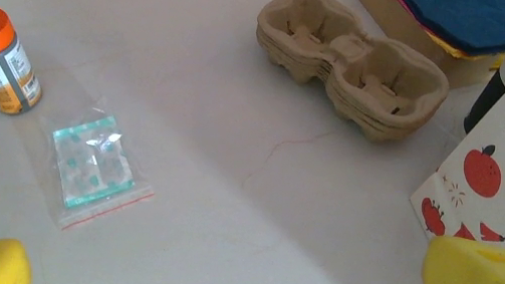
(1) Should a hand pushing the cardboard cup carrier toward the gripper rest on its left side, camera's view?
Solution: no
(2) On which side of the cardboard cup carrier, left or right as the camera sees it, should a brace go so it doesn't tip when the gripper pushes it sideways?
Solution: right
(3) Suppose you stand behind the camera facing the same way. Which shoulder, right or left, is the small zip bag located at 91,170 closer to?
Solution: left
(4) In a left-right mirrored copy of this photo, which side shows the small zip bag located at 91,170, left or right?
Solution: right
